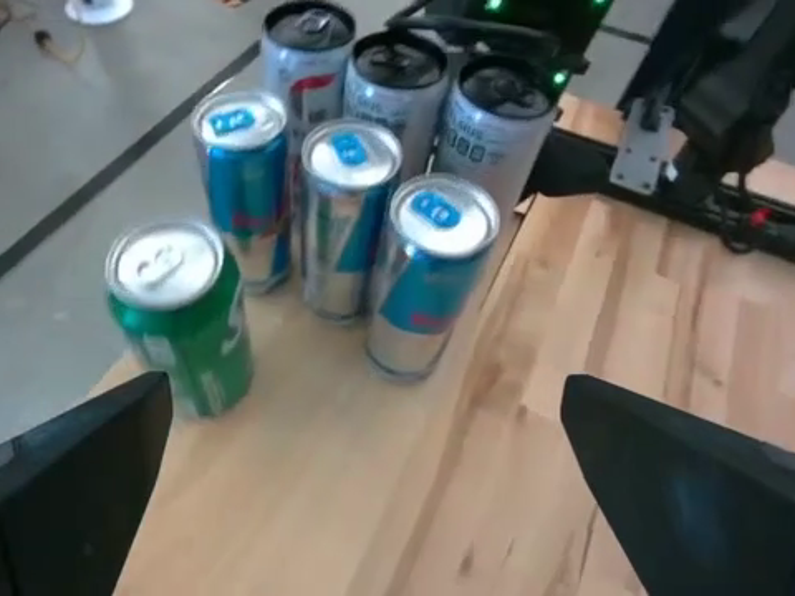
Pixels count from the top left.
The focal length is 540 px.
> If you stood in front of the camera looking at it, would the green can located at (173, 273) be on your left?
no
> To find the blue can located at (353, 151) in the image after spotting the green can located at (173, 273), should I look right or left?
right
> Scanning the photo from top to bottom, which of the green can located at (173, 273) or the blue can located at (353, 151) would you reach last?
the green can
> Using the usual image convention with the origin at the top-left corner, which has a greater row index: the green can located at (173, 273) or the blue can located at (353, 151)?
the green can
